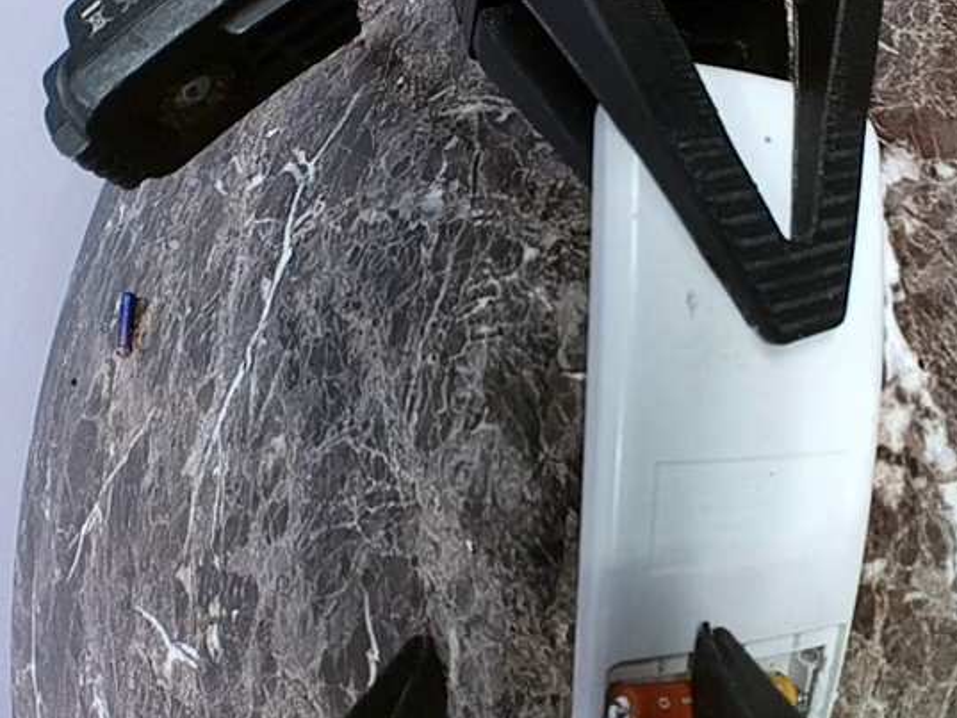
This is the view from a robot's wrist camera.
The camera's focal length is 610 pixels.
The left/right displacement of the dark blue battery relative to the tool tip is 27.2 cm left.
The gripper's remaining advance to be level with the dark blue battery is 23.7 cm.
